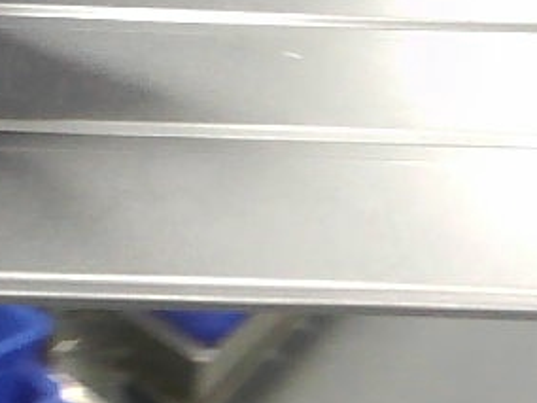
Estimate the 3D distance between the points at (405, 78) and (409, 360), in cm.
122.5
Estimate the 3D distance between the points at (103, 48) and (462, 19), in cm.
9.8
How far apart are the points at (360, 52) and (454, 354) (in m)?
1.230
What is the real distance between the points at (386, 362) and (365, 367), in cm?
3.5
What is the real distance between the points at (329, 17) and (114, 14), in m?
0.060
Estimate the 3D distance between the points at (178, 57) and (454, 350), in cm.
124.6
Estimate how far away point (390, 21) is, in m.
0.260
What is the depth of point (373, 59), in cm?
24.7
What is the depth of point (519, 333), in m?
1.426
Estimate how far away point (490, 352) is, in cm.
139.7
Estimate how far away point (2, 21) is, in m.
0.255
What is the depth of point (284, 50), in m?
0.248
